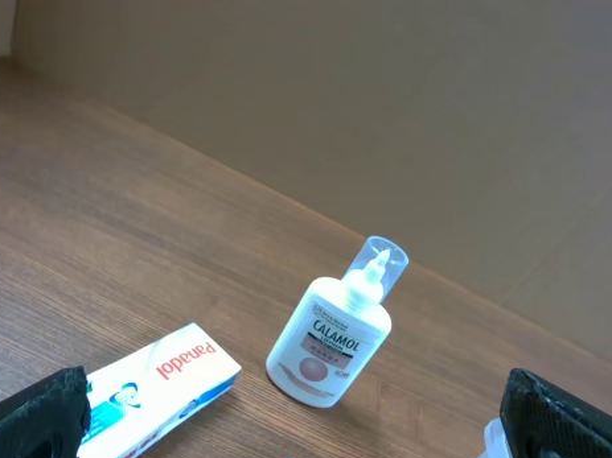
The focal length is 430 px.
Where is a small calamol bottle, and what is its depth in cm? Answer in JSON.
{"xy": [337, 339], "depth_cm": 28.9}
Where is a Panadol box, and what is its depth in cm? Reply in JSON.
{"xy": [159, 383], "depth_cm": 25.1}
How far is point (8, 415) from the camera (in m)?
0.070
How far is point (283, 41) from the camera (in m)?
0.543
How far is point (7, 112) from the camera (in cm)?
49.3
